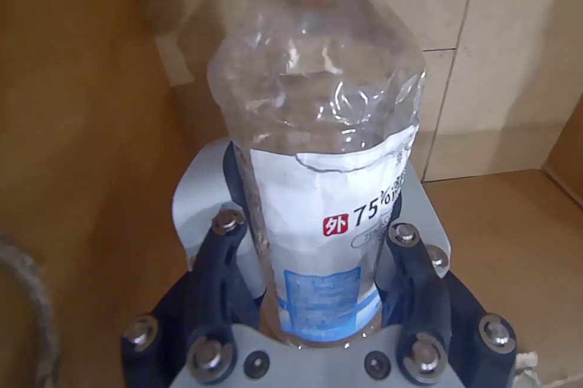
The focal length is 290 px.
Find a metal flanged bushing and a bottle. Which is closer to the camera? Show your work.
Metal flanged bushing: at (226, 221), depth ~ 8.7 cm
Bottle: at (315, 82), depth ~ 6.4 cm
Depths: 6.4 < 8.7
Closer to the camera: bottle
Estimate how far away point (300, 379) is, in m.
0.054
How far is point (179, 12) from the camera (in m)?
0.148
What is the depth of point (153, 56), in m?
0.156
